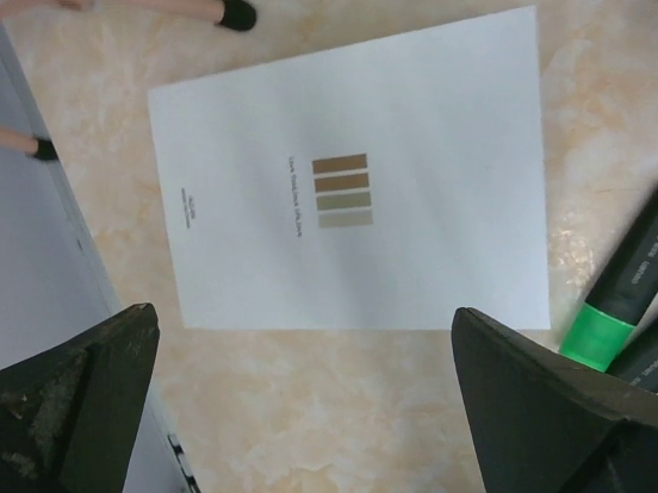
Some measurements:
1. Between point [24, 399] and point [0, 331], which is nearer the lens?
It's point [24, 399].
2. Tell me how far into the scene point [523, 373] sits, measured from the camera.
Looks like 10.2 cm.
3. How much distance separates the camera from point [277, 75]?
About 28.3 cm.
4. Where along the depth axis is point [123, 339], counting from the camera?
Approximately 12.1 cm.
5. Tell me how far into the scene point [24, 63] sits, measured from the camera.
The camera is 39.5 cm from point [24, 63].
6. In this picture, how far from the camera is point [397, 468]?
Roughly 35.1 cm from the viewpoint.
7. need distance point [277, 75] to point [0, 331]
Around 28.4 cm.
